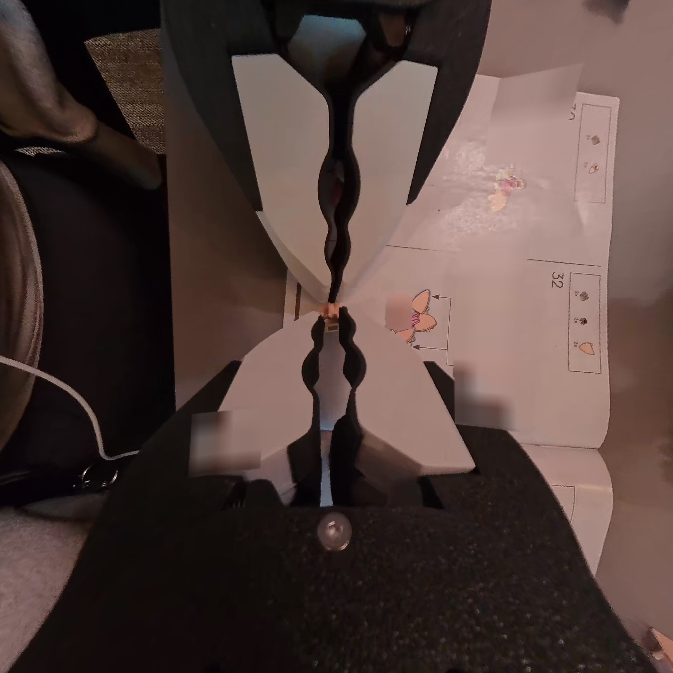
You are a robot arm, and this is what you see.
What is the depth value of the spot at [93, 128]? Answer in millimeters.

205

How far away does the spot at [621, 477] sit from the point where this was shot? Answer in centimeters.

15.5

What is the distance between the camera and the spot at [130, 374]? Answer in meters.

0.213

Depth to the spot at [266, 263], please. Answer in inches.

5.9

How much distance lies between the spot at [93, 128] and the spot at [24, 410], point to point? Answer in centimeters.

20.0

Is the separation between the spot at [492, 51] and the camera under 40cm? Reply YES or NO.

YES

